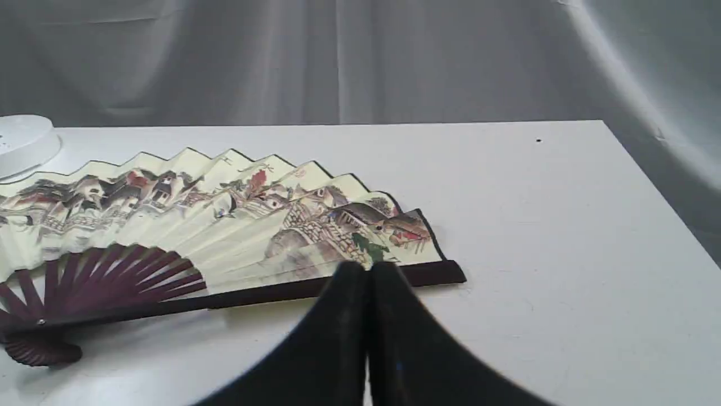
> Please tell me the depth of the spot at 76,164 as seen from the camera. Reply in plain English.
Around 64.3cm.
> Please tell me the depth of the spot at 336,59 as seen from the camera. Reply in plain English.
Around 126.9cm.
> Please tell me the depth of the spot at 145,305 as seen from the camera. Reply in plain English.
Around 38.6cm.
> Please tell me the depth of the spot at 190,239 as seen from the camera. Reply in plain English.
Around 48.4cm.
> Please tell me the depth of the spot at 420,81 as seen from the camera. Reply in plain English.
Around 124.7cm.
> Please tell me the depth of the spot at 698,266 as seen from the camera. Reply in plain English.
Around 41.8cm.
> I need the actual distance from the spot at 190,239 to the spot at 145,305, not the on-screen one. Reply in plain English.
About 10.4cm apart.
